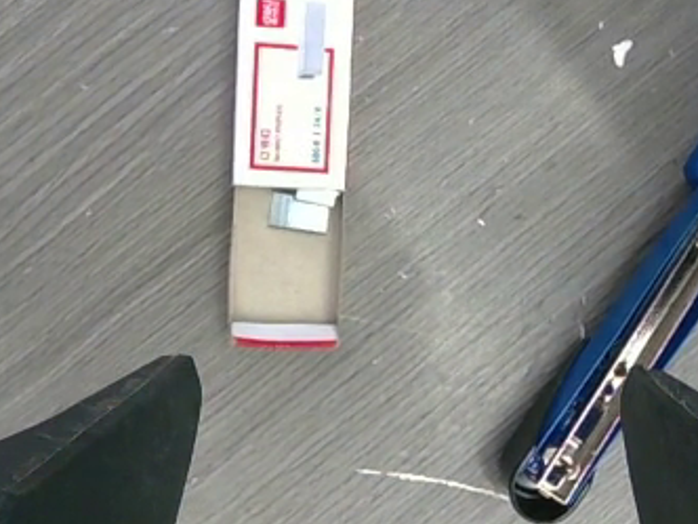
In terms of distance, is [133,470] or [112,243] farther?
[112,243]

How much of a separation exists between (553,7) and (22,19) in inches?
7.32

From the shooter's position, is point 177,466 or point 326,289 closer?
point 177,466

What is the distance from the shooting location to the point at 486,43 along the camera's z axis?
0.299 m

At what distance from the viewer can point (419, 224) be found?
11.84 inches

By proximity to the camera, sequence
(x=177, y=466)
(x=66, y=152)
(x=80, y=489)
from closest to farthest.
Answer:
(x=80, y=489) < (x=177, y=466) < (x=66, y=152)

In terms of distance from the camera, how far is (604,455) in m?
0.310

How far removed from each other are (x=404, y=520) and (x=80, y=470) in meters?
0.224

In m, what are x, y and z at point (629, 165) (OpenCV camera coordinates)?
(0.106, -0.037, 0.305)

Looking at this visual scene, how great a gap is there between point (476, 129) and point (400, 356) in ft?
0.288

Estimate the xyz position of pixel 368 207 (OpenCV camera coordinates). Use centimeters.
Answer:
(0.8, -2.0, 29.9)

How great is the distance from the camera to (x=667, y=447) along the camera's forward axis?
117 mm

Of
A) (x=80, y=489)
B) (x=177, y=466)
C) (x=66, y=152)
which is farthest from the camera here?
(x=66, y=152)

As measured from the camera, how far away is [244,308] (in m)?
0.295

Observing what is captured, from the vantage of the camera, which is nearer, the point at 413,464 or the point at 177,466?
the point at 177,466

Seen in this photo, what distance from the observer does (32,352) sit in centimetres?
29.4

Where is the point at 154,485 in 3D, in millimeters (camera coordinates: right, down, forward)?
(-29, 34, 127)

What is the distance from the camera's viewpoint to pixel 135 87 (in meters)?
0.292

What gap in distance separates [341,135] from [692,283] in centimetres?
13.4

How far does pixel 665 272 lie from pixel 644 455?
0.171m

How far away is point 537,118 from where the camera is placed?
0.990 feet

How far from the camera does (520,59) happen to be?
11.83 inches

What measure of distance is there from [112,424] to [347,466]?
20.2cm
